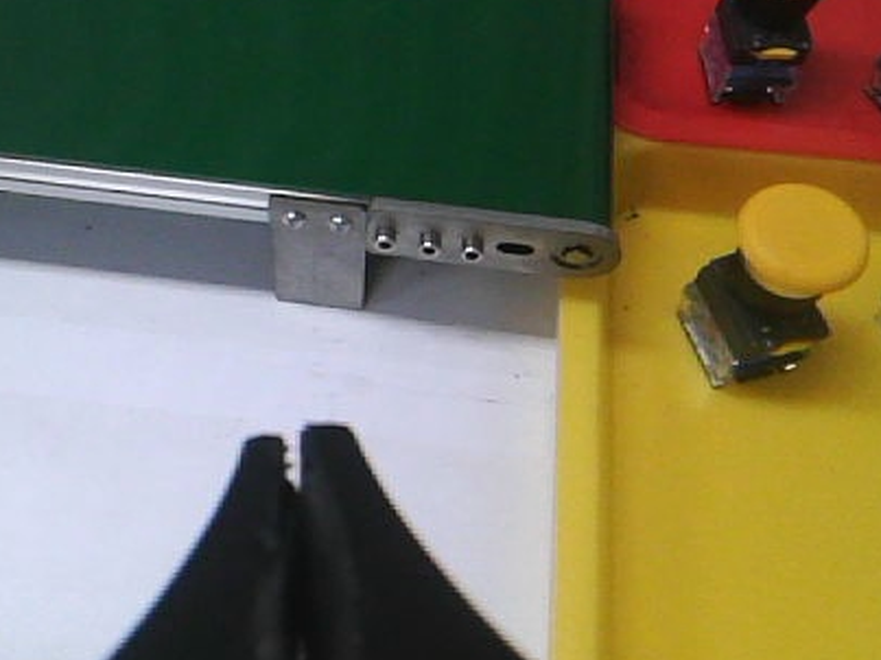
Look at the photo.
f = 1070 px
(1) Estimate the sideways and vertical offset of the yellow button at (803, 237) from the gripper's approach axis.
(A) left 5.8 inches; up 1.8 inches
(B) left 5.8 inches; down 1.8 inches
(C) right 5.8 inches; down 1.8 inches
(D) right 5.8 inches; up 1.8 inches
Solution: C
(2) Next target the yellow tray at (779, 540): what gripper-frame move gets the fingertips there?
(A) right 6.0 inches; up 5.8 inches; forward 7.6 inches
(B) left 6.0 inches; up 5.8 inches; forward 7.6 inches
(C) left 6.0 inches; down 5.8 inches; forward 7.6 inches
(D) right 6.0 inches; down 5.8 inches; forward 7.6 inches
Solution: D
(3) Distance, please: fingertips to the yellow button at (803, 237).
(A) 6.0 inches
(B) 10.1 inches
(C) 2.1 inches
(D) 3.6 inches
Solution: B
